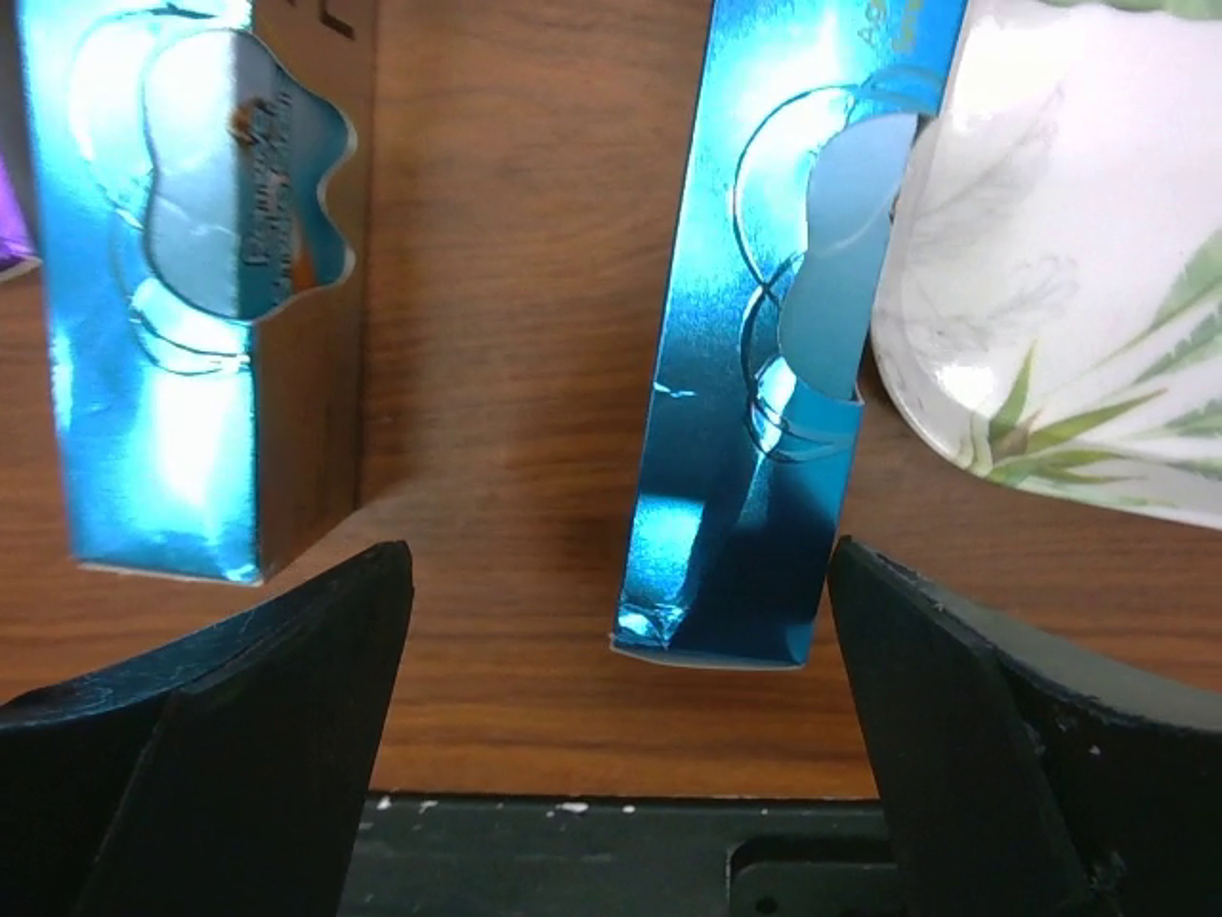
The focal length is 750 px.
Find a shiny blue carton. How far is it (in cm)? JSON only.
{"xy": [821, 90], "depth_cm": 11.9}
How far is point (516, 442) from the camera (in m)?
0.189
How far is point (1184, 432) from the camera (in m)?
0.174
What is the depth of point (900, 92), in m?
0.119
